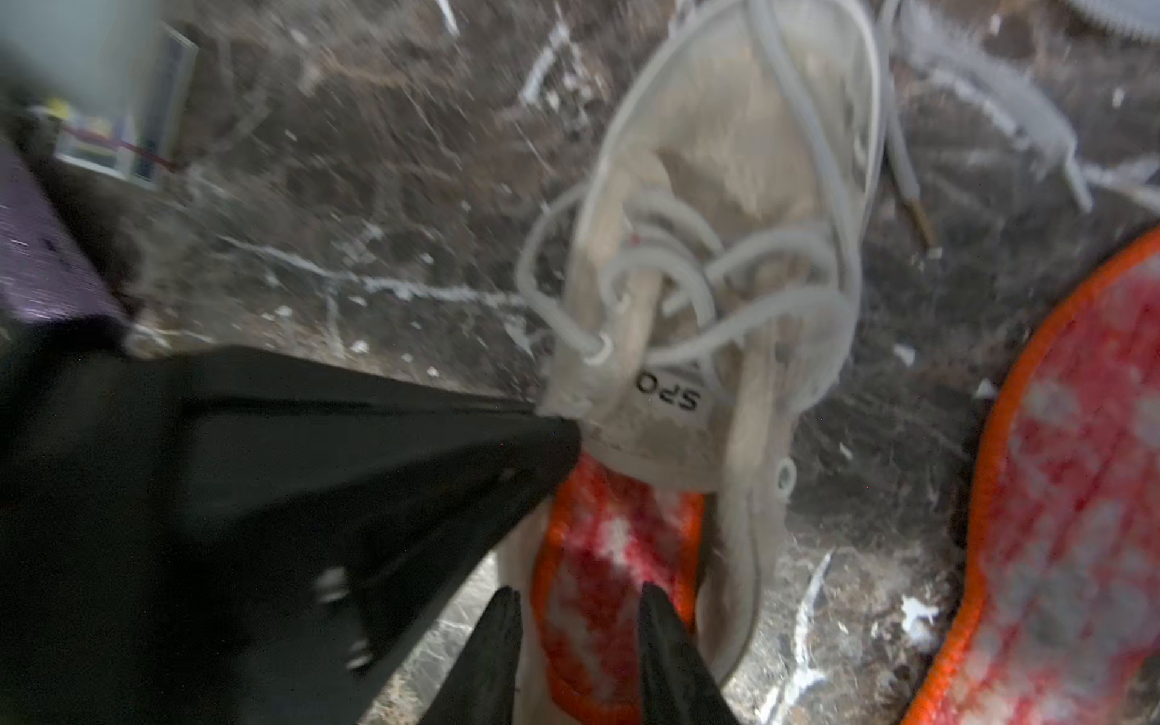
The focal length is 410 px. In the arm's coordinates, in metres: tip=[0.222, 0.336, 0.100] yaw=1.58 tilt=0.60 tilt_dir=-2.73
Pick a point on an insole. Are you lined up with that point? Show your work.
Insole: at (615, 533)
Where the gripper would land if lowered straight down: (609, 547)
Gap right in the picture ≈ 0.002 m
Gap up in the picture ≈ 0.004 m
Picture right, in the arm's axes = (cos(yaw), sin(yaw)) = (cos(1.58), sin(1.58)) = (-0.009, 1.000)
Picture up, in the arm's axes = (-sin(yaw), cos(yaw)) = (-1.000, -0.009)
Move = gap right * picture right + gap up * picture up = 0.002 * (-0.009, 1.000) + 0.004 * (-1.000, -0.009) = (-0.004, 0.002) m
Goal = tip + move = (0.222, 0.336) + (-0.004, 0.002) = (0.218, 0.338) m
Distance to move = sqrt((-0.004)^2 + 0.002^2) = 0.004 m
Lined up (within 0.02 m)? 0.004 < 0.02, so yes
